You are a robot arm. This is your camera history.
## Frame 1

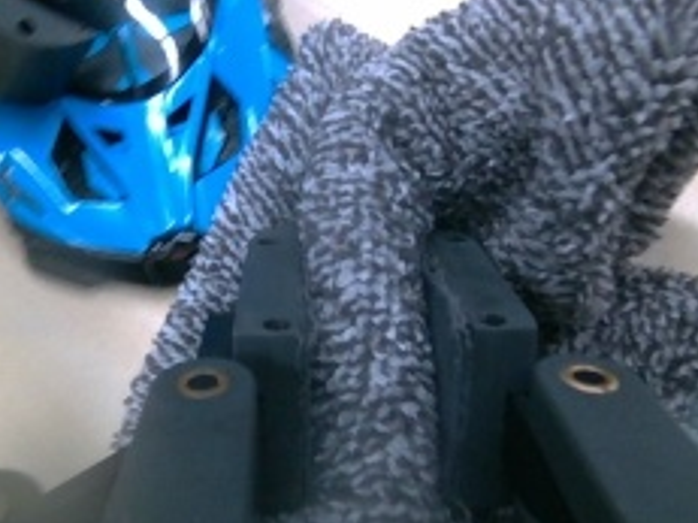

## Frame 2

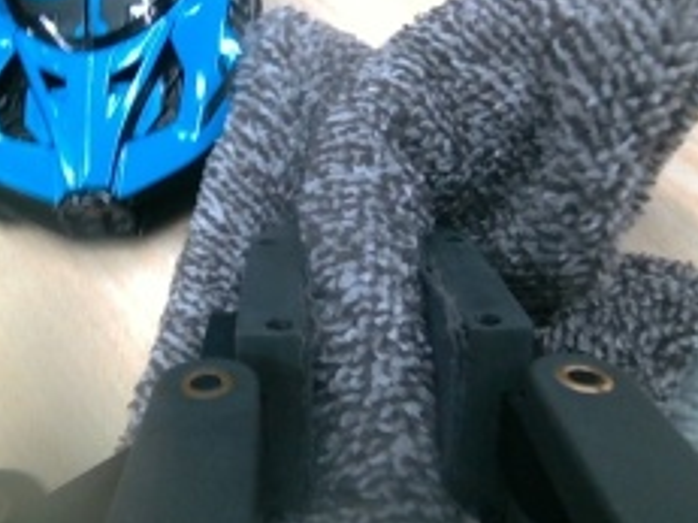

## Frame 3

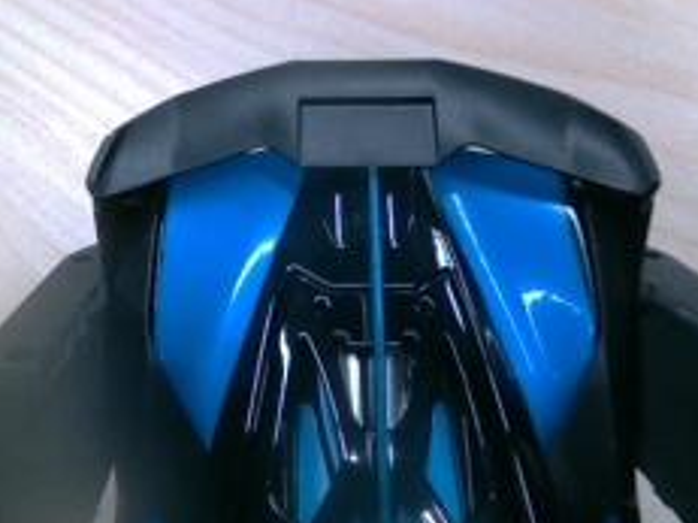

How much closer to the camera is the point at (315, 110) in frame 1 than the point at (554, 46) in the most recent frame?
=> 39 mm
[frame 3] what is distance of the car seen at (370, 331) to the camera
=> 72 mm
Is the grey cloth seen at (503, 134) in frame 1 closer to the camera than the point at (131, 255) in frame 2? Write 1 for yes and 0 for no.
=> 1
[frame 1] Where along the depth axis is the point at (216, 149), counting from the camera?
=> 126 mm
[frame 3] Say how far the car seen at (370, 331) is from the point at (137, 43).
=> 104 mm
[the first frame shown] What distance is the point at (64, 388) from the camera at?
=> 126 mm
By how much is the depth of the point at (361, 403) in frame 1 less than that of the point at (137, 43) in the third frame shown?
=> 72 mm
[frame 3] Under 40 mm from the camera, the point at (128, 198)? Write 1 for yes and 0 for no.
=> 0
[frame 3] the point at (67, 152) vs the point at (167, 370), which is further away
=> The point at (67, 152)
